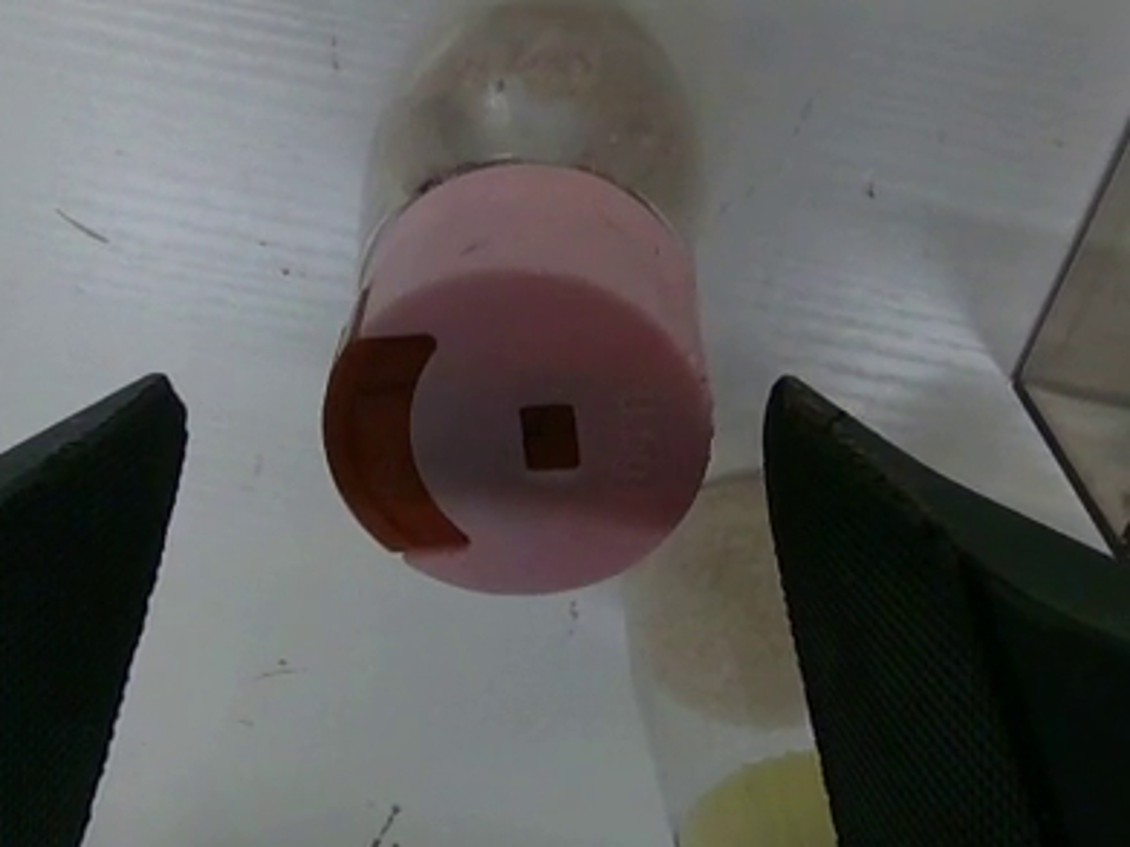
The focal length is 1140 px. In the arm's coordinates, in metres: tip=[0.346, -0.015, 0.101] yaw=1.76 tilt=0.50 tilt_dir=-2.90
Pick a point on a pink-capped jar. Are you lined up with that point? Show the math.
Pink-capped jar: pixel (515, 391)
Spot straight below the gripper: (465, 392)
Offset right in the picture ~ 0.007 m
Offset up in the picture ~ 0.009 m
Picture right, in the arm's axes = (cos(yaw), sin(yaw)) = (cos(1.76), sin(1.76)) = (-0.188, 0.982)
Picture up, in the arm's axes = (-sin(yaw), cos(yaw)) = (-0.982, -0.188)
Move = offset right * picture right + offset up * picture up = 0.007 * (-0.188, 0.982) + 0.009 * (-0.982, -0.188) = (-0.010, 0.005) m
Target = tip + move = (0.346, -0.015) + (-0.010, 0.005) = (0.336, -0.010) m
Length of the move = sqrt((-0.010)**2 + 0.005**2) = 0.011 m
Lined up (within 0.02 m)? 0.011 < 0.02, so yes
